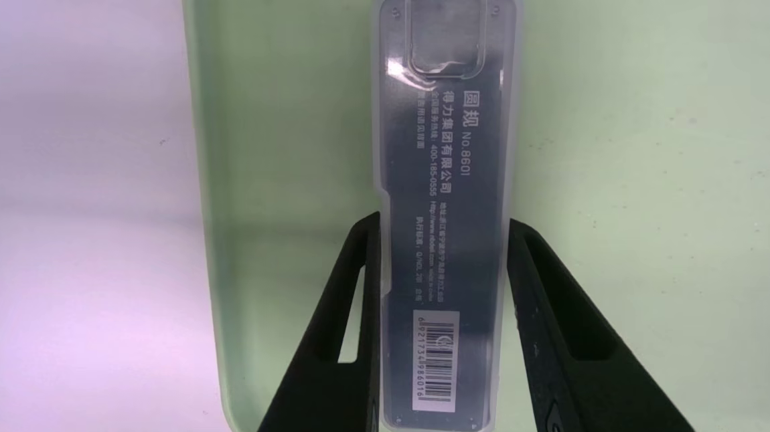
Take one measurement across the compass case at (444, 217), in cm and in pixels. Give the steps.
Actual size ≈ 3.8 cm
Edges: (382, 215), (506, 219)
Size in the image = sqrt((506 - 382)^2 + (219 - 215)^2) = 124 px
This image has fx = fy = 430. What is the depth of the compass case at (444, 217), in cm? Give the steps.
Depth = focal length * actual size / size in the image = 430 * 3.8 / 124 = 13.2 cm
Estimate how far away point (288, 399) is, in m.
0.087
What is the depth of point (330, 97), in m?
0.127
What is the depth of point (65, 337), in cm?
16.5
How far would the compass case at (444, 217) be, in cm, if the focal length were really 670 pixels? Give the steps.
Depth = focal length * actual size / size in the image = 670 * 3.8 / 124 = 20.5 cm
